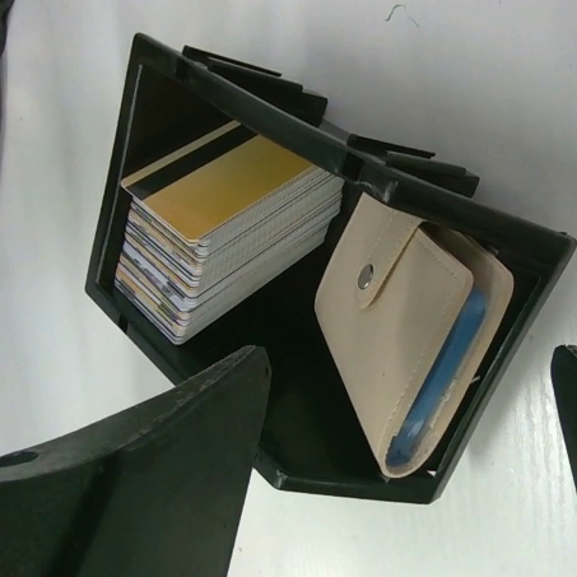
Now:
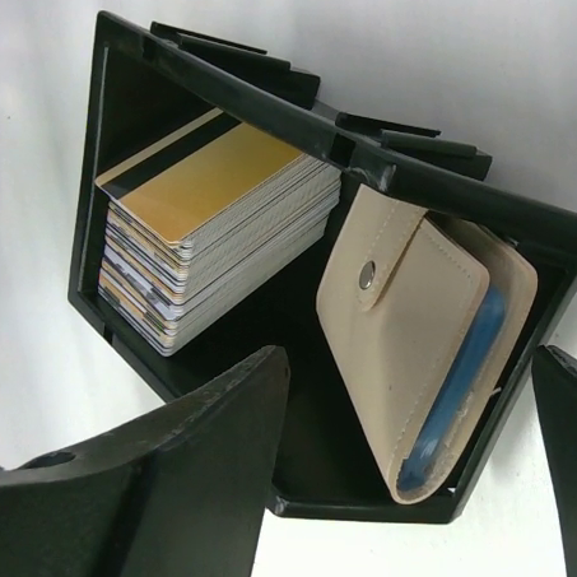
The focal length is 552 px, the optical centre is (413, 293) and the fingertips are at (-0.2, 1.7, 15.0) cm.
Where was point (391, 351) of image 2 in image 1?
[384, 342]
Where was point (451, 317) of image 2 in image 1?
[438, 315]
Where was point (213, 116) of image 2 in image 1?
[228, 129]
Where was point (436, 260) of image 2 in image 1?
[427, 264]
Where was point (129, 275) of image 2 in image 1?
[146, 270]
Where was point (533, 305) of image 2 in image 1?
[509, 306]
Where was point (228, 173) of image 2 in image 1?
[242, 181]
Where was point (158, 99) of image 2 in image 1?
[180, 113]
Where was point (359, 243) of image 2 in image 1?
[359, 248]
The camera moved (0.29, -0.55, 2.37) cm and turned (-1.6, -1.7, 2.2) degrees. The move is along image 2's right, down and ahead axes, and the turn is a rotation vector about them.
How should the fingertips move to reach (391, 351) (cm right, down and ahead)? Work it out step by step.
Same point in image 1: (384, 342)
Lens distortion: small
Corrected for the turn = (384, 342) rotated by (1.6, 1.7, -2.2) degrees = (402, 327)
Parallax in y = 327 - 351 = -24 px
Pixels from centre = 327 - 293 = 34 px
Depth = (focal length * move down - pixels from centre * move ahead) / parallax = (552 * (-0.55) - 34 * 2.37) / (-24) = (-303.6 - 80.58) / (-24) = -384.18 / (-24) = 16.0 cm
Right of the camera = (x - centre x) * depth / focal length = (391 - 413) * 16.0 / 552 = -0.6 cm
Down from the camera = (y - centre y) * depth / focal length = (351 - 293) * 16.0 / 552 = 1.7 cm
Offset = (right, down, depth) - fingertips = (-0.6, 1.7, 16.0) - (-0.2, 1.7, 15.0) = (-0.4, 0.0, 1.0) cm
Is that point where the fingertips would close? maybe
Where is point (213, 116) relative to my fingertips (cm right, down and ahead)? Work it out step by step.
Same point in image 1: (228, 129)
Lens distortion: small
Corrected for the turn = (228, 129) rotated by (1.6, 1.7, -2.2) degrees = (238, 121)
Parallax in x = 238 - 213 = 25 px
Pixels from centre = 238 - 413 = -175 px
Depth = (focal length * move right - pixels from centre * move ahead) / parallax = (552 * 0.29 - (-175) * 2.37) / 25 = (160.08 - (-414.75)) / 25 = 574.83 / 25 = 23.0 cm
Right of the camera = (x - centre x) * depth / focal length = (213 - 413) * 23.0 / 552 = -8.3 cm
Down from the camera = (y - centre y) * depth / focal length = (116 - 293) * 23.0 / 552 = -7.4 cm
Offset = (right, down, depth) - fingertips = (-8.3, -7.4, 23.0) - (-0.2, 1.7, 15.0) = (-8.1, -9.1, 8.0) cm
Is that point where the fingertips would close? no
